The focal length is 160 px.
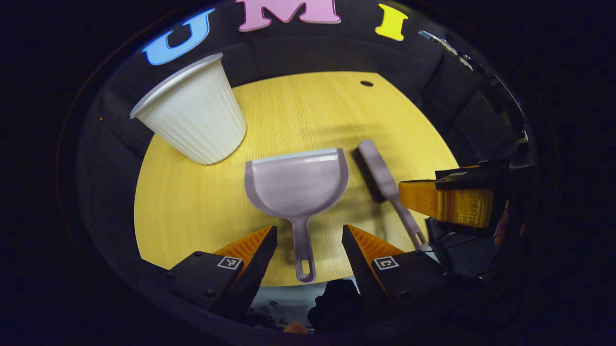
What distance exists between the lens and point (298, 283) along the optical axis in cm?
15.3

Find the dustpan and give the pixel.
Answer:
(297,185)

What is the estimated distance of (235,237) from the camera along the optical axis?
0.183 m

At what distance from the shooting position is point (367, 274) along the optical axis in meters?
0.069

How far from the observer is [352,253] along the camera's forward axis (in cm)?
11.0

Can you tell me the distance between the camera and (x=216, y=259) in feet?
0.232

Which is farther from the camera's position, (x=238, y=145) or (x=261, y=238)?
(x=238, y=145)

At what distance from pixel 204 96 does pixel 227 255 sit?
7.42 inches

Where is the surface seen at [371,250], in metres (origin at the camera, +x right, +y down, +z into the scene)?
(0.047, 0.063, 0.094)

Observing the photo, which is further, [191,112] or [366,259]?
[191,112]

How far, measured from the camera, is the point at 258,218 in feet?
0.638

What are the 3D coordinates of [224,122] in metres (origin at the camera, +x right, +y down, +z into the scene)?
(-0.119, -0.087, 0.185)

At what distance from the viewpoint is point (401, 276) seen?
5.3 centimetres

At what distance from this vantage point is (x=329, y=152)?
212 millimetres

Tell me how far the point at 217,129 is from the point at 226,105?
0.042 metres

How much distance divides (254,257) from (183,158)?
0.298m

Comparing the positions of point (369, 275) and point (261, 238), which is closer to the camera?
point (369, 275)
